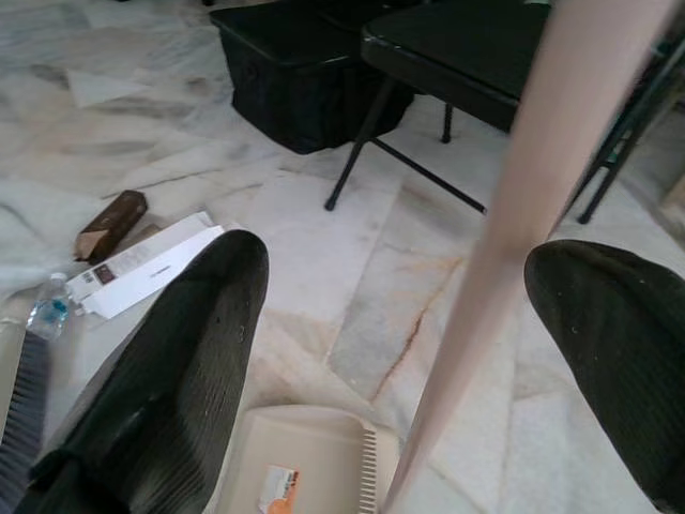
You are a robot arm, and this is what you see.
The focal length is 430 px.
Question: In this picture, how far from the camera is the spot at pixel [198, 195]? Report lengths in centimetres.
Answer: 99.9

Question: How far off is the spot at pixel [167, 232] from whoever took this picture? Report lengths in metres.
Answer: 0.874

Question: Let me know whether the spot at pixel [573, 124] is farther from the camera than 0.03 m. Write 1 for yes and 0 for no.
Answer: 1

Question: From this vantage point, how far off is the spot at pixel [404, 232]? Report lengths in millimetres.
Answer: 949

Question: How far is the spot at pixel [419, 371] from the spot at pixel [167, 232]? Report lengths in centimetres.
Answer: 55.9

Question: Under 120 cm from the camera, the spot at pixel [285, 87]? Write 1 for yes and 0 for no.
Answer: 1

